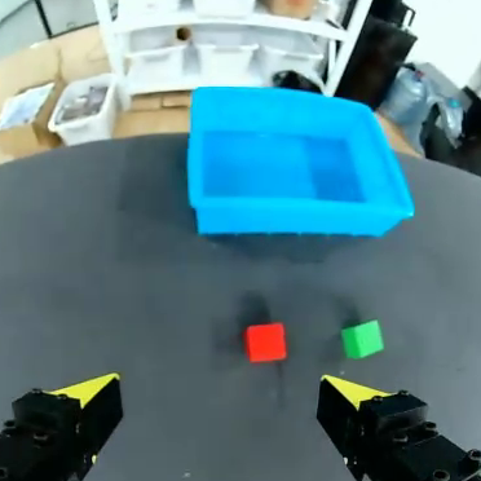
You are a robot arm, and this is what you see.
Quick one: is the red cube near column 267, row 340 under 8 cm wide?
Yes.
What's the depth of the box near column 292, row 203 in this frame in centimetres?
21.9 cm.
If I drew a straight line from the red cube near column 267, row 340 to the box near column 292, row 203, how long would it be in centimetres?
11.9 cm.
